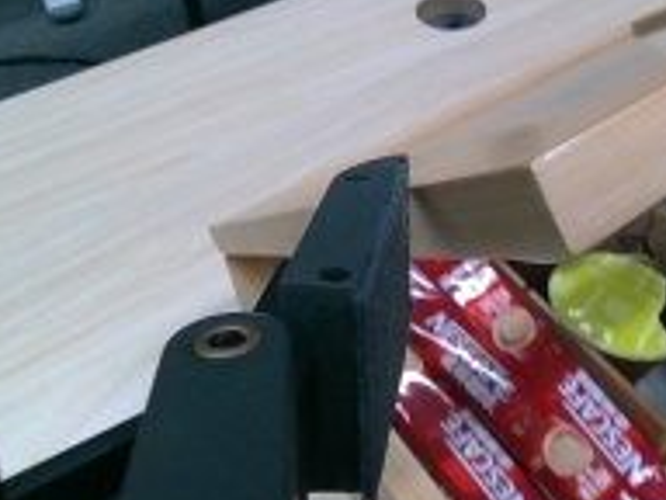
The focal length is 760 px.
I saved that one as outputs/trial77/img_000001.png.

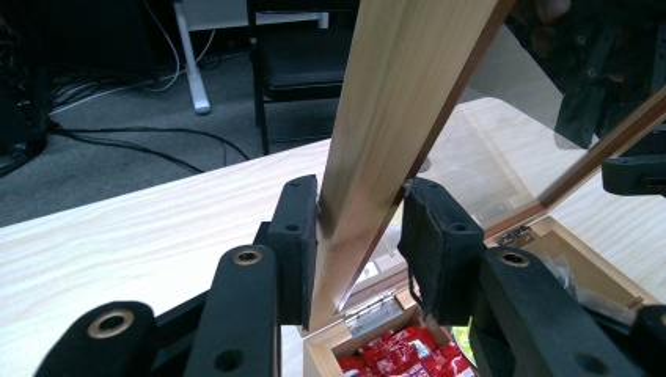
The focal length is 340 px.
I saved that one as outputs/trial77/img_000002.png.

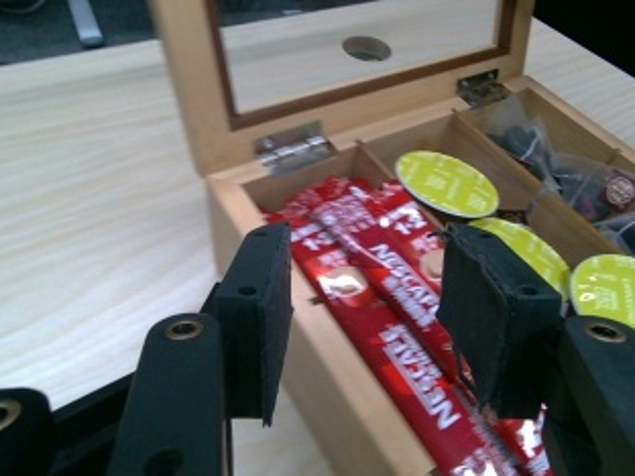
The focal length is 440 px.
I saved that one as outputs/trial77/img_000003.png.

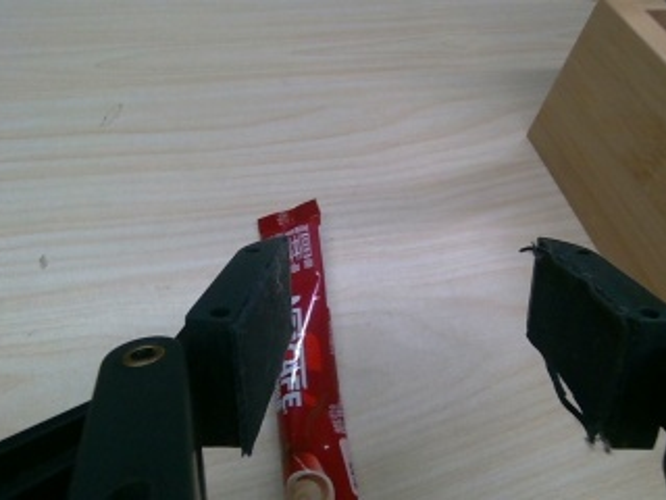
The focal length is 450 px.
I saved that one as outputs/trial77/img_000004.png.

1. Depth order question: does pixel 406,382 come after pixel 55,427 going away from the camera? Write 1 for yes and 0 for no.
1
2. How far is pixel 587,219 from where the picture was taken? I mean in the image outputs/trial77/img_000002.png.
0.39 meters.
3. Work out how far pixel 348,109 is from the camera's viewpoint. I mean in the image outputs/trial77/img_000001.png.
0.46 meters.
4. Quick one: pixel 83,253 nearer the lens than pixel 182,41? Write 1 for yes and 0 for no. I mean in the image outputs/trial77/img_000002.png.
1
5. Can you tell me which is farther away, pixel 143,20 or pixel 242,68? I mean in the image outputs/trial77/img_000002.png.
Pixel 242,68.
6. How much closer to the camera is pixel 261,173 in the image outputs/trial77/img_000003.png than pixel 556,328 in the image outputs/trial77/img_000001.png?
0.05 meters.
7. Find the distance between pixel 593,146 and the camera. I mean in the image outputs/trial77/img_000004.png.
0.18 meters.
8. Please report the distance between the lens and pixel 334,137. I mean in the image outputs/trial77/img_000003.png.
0.23 meters.
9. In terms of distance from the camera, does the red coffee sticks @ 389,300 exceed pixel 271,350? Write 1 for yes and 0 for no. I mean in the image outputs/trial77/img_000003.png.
1
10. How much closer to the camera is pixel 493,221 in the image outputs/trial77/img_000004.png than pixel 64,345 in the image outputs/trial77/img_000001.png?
0.17 meters.
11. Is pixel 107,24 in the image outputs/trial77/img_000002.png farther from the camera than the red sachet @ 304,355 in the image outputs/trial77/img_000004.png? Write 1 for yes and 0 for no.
1
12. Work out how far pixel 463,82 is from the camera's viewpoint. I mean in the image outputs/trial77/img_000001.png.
0.46 meters.
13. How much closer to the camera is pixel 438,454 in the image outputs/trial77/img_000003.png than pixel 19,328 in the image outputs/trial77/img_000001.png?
0.24 meters.
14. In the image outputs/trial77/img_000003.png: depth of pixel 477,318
0.08 meters.
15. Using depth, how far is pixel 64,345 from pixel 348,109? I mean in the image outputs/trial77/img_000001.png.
0.20 meters.
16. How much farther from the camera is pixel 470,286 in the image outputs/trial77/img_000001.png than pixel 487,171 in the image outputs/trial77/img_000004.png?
0.05 meters.
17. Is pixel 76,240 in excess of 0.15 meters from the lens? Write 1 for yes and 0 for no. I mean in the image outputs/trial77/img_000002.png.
1
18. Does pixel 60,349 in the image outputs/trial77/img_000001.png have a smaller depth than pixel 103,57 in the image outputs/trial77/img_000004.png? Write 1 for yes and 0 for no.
0
